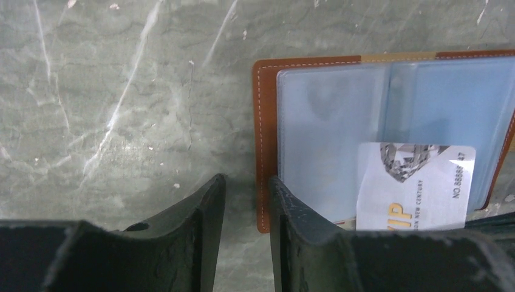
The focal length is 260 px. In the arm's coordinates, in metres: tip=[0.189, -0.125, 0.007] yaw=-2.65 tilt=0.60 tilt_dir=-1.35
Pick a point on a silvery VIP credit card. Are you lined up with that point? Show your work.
Silvery VIP credit card: pixel (417, 177)
Going straight down, the gripper lands at: (244, 175)
Gap right in the image: about 0.091 m
Gap up in the image: about 0.005 m
Image right, in the arm's axes = (cos(yaw), sin(yaw)) = (cos(-2.65), sin(-2.65)) = (-0.882, -0.472)
Image up, in the arm's axes = (-sin(yaw), cos(yaw)) = (0.472, -0.882)
Move = gap right * image right + gap up * image up = 0.091 * (-0.882, -0.472) + 0.005 * (0.472, -0.882) = (-0.078, -0.047) m
Goal = tip + move = (0.189, -0.125) + (-0.078, -0.047) = (0.111, -0.172) m
Distance to move = sqrt((-0.078)^2 + (-0.047)^2) = 0.091 m
Lined up (within 0.02 m)? 0.091 >= 0.02, so no
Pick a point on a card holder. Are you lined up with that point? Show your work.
Card holder: pixel (392, 98)
Going straight down, the gripper lands at: (244, 175)
Gap right in the image: about 0.083 m
Gap up in the image: about 0.044 m
Image right, in the arm's axes = (cos(yaw), sin(yaw)) = (cos(-2.65), sin(-2.65)) = (-0.882, -0.472)
Image up, in the arm's axes = (-sin(yaw), cos(yaw)) = (0.472, -0.882)
Move = gap right * image right + gap up * image up = 0.083 * (-0.882, -0.472) + 0.044 * (0.472, -0.882) = (-0.052, -0.078) m
Goal = tip + move = (0.189, -0.125) + (-0.052, -0.078) = (0.137, -0.203) m
Distance to move = sqrt((-0.052)^2 + (-0.078)^2) = 0.094 m
Lined up (within 0.02 m)? 0.094 >= 0.02, so no
